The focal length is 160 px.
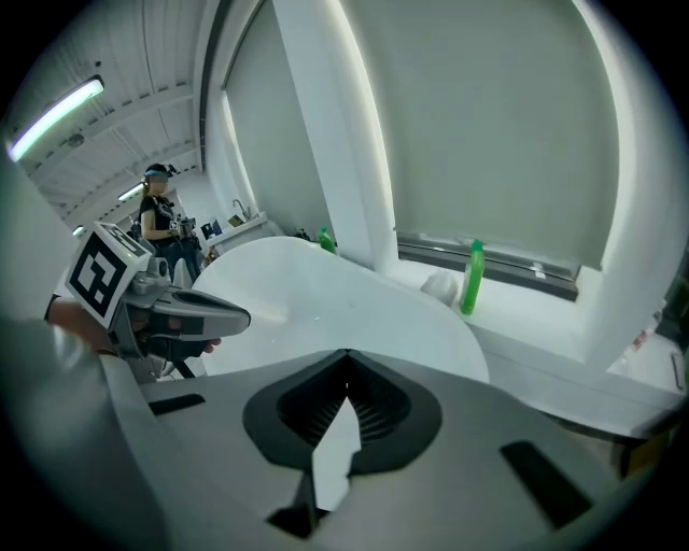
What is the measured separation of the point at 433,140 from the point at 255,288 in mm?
1112

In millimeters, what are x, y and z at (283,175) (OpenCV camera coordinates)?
(-443, -693, 1016)

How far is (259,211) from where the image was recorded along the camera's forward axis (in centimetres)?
168.6

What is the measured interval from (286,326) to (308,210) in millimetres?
759

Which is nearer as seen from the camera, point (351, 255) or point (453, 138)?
point (453, 138)

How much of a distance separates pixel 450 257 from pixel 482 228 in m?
0.258

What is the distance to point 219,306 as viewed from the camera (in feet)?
0.494

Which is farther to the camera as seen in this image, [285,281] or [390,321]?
[285,281]

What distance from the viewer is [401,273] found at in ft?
2.353

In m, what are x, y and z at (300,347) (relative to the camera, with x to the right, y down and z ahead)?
(-0.244, 0.399, 0.818)

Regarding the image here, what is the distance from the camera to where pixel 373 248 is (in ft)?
2.014

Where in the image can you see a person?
(159, 214)

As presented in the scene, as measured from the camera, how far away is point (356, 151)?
0.451m

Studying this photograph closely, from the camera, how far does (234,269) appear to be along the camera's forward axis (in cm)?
86.8

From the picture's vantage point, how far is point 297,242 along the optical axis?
90.5 cm

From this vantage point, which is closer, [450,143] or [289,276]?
[450,143]

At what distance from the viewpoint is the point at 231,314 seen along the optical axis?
0.148 meters

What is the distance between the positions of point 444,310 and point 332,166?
1.938 feet
